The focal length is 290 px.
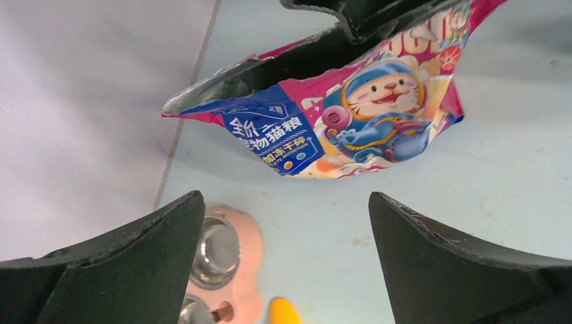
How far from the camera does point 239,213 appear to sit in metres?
0.537

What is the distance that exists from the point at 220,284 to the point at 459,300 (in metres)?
0.493

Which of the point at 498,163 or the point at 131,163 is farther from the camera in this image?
the point at 131,163

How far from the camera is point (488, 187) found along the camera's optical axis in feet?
1.324

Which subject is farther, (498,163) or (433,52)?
(498,163)

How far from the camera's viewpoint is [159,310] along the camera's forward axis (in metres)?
0.100

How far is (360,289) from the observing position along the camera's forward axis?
45.4 centimetres

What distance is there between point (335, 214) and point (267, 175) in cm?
14.8

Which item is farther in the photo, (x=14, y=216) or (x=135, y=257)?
(x=14, y=216)

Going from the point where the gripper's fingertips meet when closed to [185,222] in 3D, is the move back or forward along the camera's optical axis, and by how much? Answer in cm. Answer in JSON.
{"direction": "back", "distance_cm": 2.4}

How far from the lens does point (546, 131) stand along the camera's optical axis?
1.265ft

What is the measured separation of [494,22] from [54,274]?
22.17 inches

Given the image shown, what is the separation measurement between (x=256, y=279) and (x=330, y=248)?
0.502ft

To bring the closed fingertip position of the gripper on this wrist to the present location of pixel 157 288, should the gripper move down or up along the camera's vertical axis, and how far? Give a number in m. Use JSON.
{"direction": "down", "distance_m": 0.025}

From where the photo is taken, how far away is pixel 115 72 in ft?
1.708

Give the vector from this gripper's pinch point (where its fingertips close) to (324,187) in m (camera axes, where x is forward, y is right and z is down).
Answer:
(0.350, 0.065, 0.026)

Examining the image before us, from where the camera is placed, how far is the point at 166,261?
0.345 ft

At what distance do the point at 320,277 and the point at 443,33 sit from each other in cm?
39.5

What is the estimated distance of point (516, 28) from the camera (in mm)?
416

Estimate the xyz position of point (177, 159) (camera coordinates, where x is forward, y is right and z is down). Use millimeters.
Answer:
(649, -249, -7)

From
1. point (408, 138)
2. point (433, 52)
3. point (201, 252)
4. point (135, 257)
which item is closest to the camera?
point (135, 257)

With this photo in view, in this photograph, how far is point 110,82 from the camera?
51.7 centimetres

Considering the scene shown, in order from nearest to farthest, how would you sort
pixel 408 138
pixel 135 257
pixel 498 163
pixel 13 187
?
1. pixel 135 257
2. pixel 408 138
3. pixel 498 163
4. pixel 13 187

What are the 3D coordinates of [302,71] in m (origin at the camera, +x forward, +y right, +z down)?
(0.271, 0.013, -0.085)

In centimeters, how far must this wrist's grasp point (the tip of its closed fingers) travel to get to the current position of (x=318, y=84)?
15.5

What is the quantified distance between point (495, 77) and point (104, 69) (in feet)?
2.070

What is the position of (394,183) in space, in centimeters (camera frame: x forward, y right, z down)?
(45.5, 16.8, 3.2)
